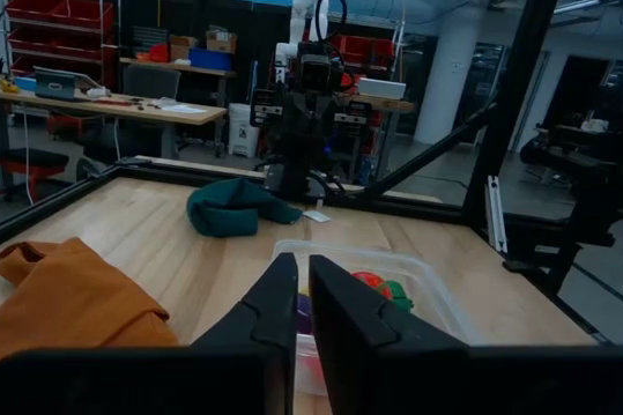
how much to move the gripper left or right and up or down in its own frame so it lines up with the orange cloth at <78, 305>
Move 18.3 cm left and 13.9 cm down.
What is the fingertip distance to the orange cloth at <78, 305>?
About 29.6 cm straight-line.
